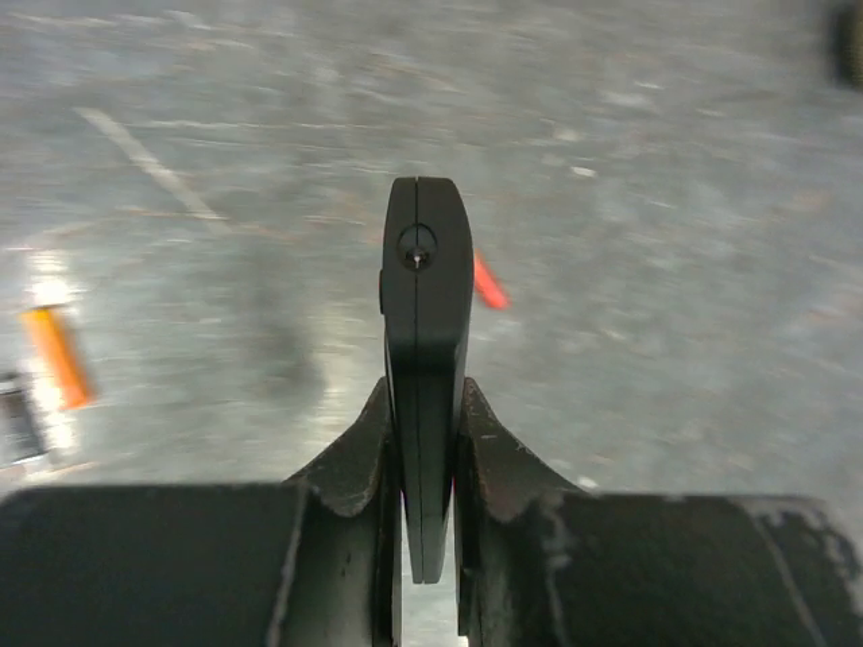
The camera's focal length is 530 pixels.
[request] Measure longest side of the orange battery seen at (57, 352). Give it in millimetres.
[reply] approximately 45 mm
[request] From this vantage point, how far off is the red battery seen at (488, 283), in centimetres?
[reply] approximately 29.5 cm
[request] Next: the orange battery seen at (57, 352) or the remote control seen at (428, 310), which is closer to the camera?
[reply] the remote control
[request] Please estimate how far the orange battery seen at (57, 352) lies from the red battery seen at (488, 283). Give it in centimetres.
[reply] approximately 20.4 cm
